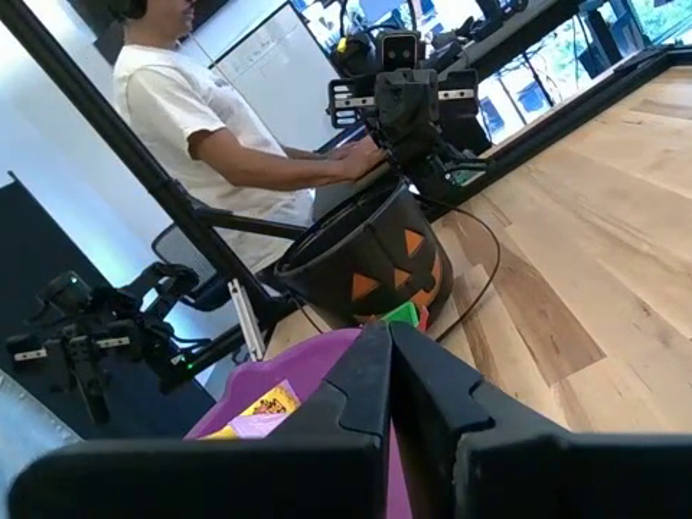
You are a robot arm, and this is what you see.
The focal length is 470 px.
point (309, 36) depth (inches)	121.9
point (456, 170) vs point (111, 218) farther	point (111, 218)
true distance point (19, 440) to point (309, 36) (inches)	108.2
